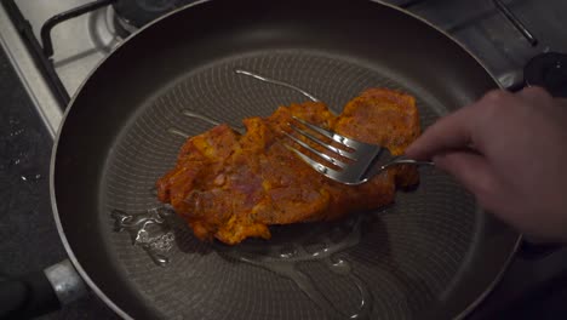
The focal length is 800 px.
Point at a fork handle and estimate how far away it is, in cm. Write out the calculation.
Pixel: (407, 161)
Edges: (383, 165), (434, 163)
Span in the image = sqrt((434 - 383)**2 + (165 - 163)**2) = 51 px
True span ~ 3.0 cm
Distance from the camera = focal length * true span / span in the image = 800 * 3.0 / 51 = 47.1 cm
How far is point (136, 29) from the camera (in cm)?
54.9
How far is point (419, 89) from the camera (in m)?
0.554
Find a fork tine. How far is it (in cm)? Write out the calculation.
Pixel: (316, 152)
Edges: (284, 133), (344, 166)
Span in the image = sqrt((344 - 284)**2 + (166 - 133)**2) = 68 px
True span ~ 4.2 cm
Distance from the camera = focal length * true span / span in the image = 800 * 4.2 / 68 = 49.4 cm
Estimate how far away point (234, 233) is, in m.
0.469
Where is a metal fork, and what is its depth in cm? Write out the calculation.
Pixel: (349, 150)
Edges: (284, 132), (433, 165)
Span in the image = sqrt((433 - 284)**2 + (165 - 132)**2) = 153 px
True span ~ 9.2 cm
Distance from the camera = focal length * true span / span in the image = 800 * 9.2 / 153 = 48.1 cm
